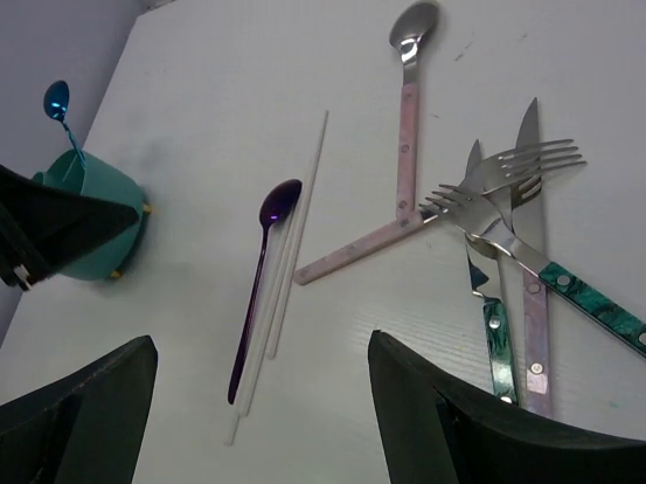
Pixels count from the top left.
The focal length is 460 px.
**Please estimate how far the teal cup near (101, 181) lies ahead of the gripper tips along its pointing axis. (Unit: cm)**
Estimated 33 centimeters.

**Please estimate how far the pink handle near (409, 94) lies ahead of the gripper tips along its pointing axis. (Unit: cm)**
Estimated 26 centimeters.

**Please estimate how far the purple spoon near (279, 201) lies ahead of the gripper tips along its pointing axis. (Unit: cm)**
Estimated 24 centimeters.

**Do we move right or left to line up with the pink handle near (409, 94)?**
Pretty sure it's right.

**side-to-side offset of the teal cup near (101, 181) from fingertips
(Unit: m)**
0.19 meters left, roughly.

